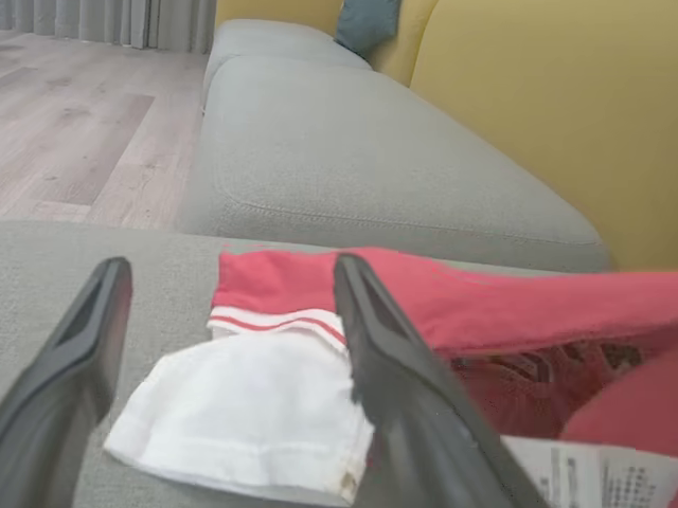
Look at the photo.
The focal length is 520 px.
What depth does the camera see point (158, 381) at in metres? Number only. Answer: 0.27
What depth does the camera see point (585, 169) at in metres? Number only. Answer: 0.89
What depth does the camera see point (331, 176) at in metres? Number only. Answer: 0.70
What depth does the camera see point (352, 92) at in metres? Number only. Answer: 1.17
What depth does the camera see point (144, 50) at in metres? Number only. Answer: 3.19
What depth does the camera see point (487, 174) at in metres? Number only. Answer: 0.83
